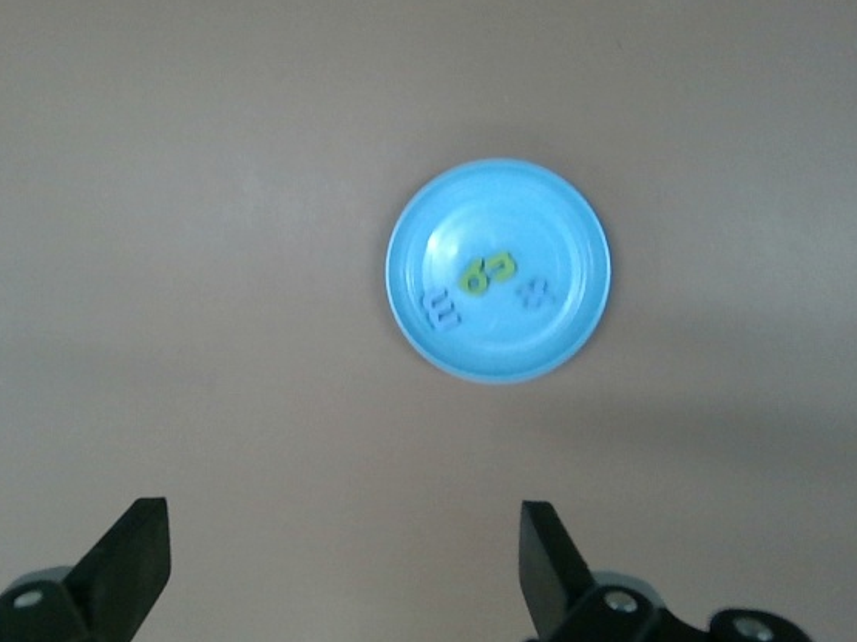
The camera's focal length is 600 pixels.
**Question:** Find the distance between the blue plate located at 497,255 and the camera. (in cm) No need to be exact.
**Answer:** 56 cm

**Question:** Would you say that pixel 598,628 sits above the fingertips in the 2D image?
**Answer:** no

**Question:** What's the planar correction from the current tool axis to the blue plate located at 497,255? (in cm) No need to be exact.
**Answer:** 12 cm right and 8 cm up

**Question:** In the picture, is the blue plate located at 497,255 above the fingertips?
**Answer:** yes

